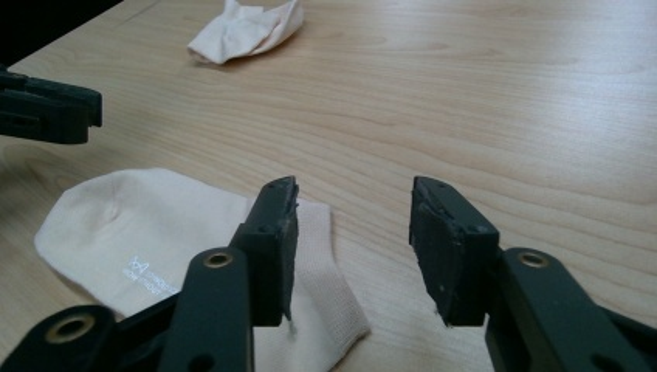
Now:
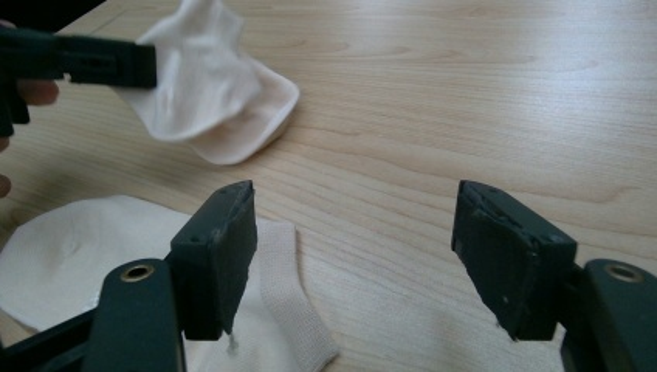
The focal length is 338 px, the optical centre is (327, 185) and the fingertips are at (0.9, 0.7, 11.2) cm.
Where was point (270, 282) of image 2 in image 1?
[306, 258]
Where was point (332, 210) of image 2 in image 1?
[366, 195]
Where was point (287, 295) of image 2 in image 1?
[322, 271]
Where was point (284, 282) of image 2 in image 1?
[319, 259]
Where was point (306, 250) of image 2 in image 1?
[339, 231]
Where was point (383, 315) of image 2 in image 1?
[414, 297]
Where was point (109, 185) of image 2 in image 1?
[147, 158]
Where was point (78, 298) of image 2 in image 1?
[118, 261]
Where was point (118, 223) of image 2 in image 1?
[156, 195]
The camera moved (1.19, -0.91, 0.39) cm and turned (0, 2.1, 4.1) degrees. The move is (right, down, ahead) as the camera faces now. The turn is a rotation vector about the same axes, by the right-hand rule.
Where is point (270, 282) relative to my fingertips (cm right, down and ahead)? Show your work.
Same point in image 1: (306, 258)
Lens distortion: small
Without the rotation = (306, 258) rotated by (0, -2.1, -4.1) degrees = (299, 260)
Shift in x = 299 − 270 = 29 px
Pixels from centre = 299 − 327 = -28 px
Depth = (focal length × move right − pixels from centre × move ahead) ÷ shift = (338 × 1.19 − (-28) × 0.39) ÷ 29 = (402.22 − (-10.92)) ÷ 29 = 413.14 ÷ 29 = 14.2 cm
Right of the camera = (x − centre x) × depth ÷ focal length = (270 − 327) × 14.2 ÷ 338 = -2.4 cm
Down from the camera = (y − centre y) × depth ÷ focal length = (282 − 185) × 14.2 ÷ 338 = 4.1 cm
From the fingertips = (right, down, depth) − fingertips = (-2.4, 4.1, 14.2) − (0.9, 0.7, 11.2) = (-3.3, 3.4, 3.0) cm
Between the fingers? no
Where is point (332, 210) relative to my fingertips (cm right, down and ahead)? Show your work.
Same point in image 1: (366, 195)
Lens distortion: small
Without the rotation = (366, 195) rotated by (0, -2.1, -4.1) degrees = (354, 193)
Shift in x = 354 − 332 = 22 px
Pixels from centre = 354 − 327 = 27 px
Depth = (focal length × move right − pixels from centre × move ahead) ÷ shift = (338 × 1.19 − 27 × 0.39) ÷ 22 = (402.22 − 10.53) ÷ 22 = 391.69 ÷ 22 = 17.8 cm
Right of the camera = (x − centre x) × depth ÷ focal length = (332 − 327) × 17.8 ÷ 338 = 0.3 cm
Down from the camera = (y − centre y) × depth ÷ focal length = (210 − 185) × 17.8 ÷ 338 = 1.3 cm
From the fingertips = (right, down, depth) − fingertips = (0.3, 1.3, 17.8) − (0.9, 0.7, 11.2) = (-0.6, 0.6, 6.6) cm
Between the fingers? no
